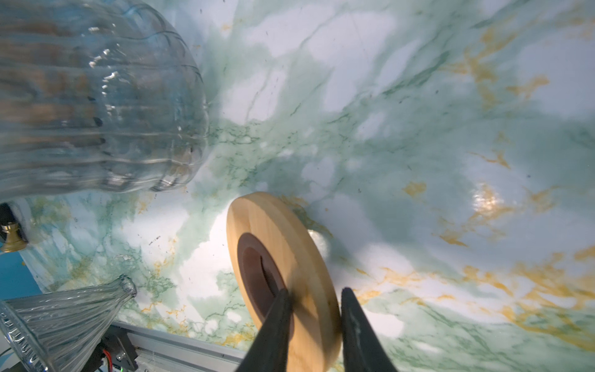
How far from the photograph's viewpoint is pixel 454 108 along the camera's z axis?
0.09 meters

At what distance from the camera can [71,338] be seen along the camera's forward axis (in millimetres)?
199

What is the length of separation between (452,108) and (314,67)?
6.6 centimetres

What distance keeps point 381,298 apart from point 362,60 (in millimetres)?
126

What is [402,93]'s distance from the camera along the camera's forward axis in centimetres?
9.4

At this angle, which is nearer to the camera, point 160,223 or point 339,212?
point 339,212

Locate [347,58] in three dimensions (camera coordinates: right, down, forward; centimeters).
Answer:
(1.5, -5.5, 9.9)

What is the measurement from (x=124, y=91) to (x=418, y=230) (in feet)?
0.50

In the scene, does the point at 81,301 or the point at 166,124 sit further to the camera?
the point at 81,301

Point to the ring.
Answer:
[290, 232]

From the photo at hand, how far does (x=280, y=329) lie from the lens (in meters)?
0.07

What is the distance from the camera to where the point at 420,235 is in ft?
0.36

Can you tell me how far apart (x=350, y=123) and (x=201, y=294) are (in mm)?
212

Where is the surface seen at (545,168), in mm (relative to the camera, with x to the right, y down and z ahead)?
(92, -5, 83)

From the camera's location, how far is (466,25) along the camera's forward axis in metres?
0.08

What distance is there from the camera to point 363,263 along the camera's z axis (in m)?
0.13

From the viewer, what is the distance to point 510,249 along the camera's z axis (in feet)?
0.31

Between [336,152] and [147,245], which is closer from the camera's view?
[336,152]
